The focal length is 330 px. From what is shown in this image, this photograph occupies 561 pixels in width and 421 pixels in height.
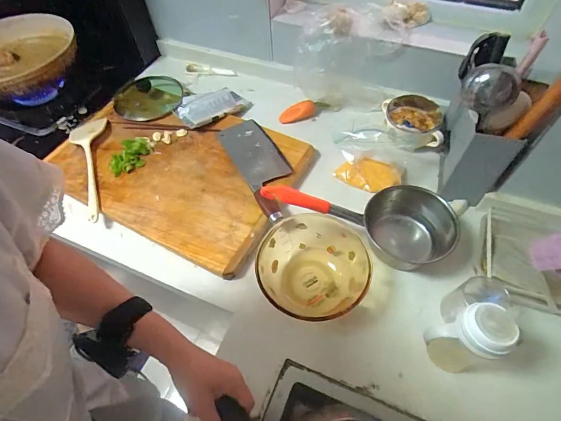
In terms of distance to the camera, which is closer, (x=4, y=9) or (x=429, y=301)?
(x=429, y=301)

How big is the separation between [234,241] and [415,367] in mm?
360

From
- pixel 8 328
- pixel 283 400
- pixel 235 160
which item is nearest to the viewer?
pixel 8 328

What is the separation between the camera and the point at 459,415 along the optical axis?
48.2 centimetres

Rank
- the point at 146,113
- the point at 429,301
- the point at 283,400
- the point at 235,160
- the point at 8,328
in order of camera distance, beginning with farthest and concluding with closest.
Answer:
the point at 146,113 → the point at 235,160 → the point at 429,301 → the point at 283,400 → the point at 8,328

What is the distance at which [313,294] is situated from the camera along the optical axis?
0.57 meters

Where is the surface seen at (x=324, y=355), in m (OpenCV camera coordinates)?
(0.070, 0.230, 0.528)

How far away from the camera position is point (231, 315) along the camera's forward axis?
0.58m

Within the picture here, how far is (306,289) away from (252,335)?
12.0cm

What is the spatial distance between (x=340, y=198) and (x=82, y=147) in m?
0.58

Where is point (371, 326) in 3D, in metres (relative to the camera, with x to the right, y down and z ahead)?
(0.149, 0.190, 0.545)

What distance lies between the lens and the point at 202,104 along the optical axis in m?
0.78

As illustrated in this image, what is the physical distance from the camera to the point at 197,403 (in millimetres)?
389

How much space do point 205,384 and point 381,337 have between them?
0.956 feet

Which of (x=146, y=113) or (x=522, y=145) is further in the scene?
(x=146, y=113)

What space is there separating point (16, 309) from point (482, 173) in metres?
0.67

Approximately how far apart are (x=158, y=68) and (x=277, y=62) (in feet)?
1.26

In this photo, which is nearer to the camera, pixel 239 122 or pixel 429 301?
pixel 429 301

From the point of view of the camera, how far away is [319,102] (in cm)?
81.9

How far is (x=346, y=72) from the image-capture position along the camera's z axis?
76.3 centimetres

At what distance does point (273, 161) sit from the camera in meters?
0.70

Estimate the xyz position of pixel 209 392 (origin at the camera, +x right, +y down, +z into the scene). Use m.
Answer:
(-0.083, 0.214, 0.392)

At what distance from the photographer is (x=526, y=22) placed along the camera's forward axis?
2.296 feet
